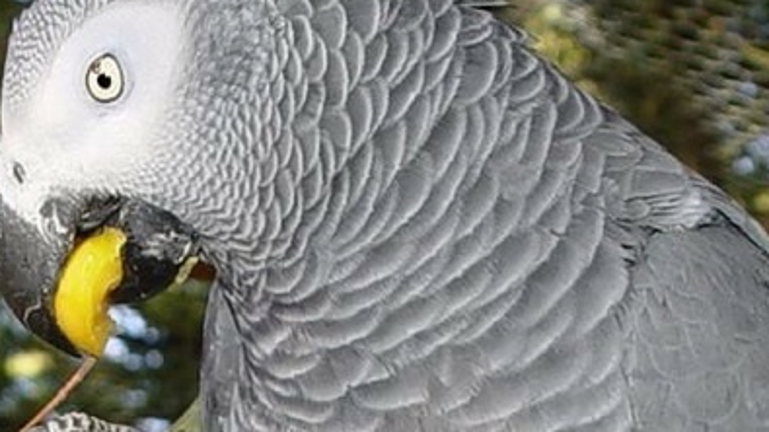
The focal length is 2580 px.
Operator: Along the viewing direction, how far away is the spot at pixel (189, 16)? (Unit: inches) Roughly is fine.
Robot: 15
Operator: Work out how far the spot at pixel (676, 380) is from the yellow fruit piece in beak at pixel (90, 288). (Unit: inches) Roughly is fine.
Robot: 3
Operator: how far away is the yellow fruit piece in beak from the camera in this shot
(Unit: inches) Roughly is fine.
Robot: 15
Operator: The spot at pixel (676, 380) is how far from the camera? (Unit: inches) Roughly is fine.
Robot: 15
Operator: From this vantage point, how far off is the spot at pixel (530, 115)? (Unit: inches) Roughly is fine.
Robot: 15
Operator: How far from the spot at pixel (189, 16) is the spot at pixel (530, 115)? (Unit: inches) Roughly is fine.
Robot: 2
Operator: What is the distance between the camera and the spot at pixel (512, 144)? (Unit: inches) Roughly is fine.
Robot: 15
